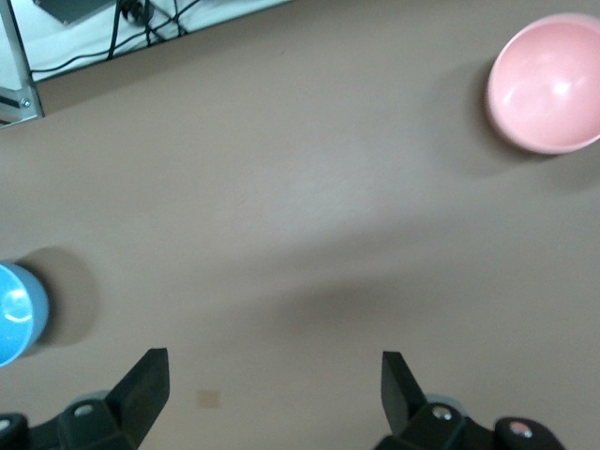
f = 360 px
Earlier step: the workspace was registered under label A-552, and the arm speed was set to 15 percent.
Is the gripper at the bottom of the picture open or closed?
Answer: The gripper is open, with its two fingers apart.
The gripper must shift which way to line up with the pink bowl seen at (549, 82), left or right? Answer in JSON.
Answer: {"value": "right"}
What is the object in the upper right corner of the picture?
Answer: A pink bowl
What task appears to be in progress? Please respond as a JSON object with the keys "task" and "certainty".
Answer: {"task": "possibly handling or moving bowls on a tabletop", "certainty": "low"}
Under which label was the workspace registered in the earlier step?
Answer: The workspace was registered under label A-552.
